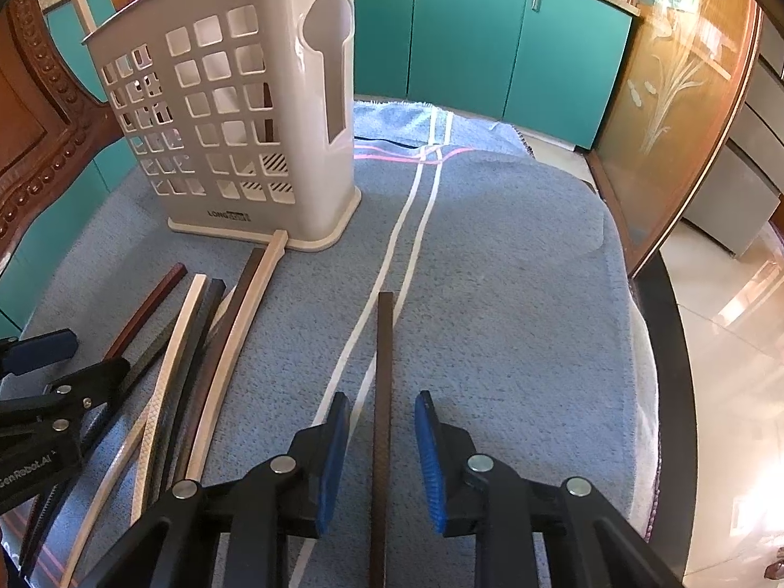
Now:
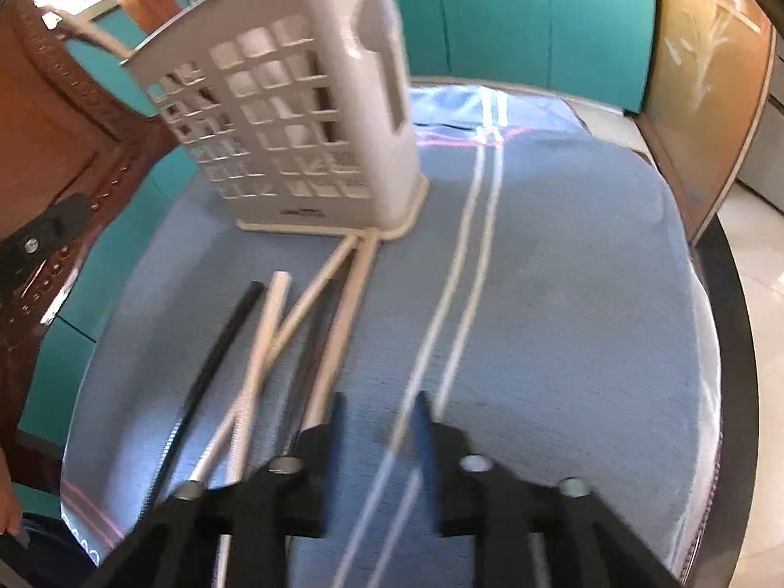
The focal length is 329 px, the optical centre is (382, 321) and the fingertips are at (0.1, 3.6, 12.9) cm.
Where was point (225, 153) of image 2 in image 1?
[163, 146]
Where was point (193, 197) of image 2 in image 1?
[128, 191]
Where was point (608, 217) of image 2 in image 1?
[544, 240]
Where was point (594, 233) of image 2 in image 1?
[529, 256]
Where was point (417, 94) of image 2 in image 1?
[365, 107]
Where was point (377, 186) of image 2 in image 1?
[306, 193]
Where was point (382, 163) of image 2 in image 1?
[313, 169]
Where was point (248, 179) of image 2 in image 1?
[181, 176]
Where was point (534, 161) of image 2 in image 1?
[473, 181]
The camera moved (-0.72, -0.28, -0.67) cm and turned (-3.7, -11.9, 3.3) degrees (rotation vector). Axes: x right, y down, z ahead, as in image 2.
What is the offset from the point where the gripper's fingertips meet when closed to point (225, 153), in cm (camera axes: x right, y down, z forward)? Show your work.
Match in image 1: (163, 146)
Lens distortion: too large to triangulate
Depth by eye ≈ 15.2 cm
Right of the camera ≈ -8.8 cm
Down from the camera ≈ -9.4 cm
Offset = (right, down, depth) - fingertips = (-8.8, -9.4, 15.2) - (0.1, 3.6, 12.9) = (-8.9, -13.0, 2.3) cm
Between the fingers? no
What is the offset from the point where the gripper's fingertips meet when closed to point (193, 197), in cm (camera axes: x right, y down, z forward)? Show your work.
Match in image 1: (128, 191)
Lens distortion: too large to triangulate
Depth by eye ≈ 23.4 cm
Right of the camera ≈ -16.2 cm
Down from the camera ≈ -10.6 cm
Offset = (right, down, depth) - fingertips = (-16.2, -10.6, 23.4) - (0.1, 3.6, 12.9) = (-16.3, -14.2, 10.5) cm
Between the fingers? no
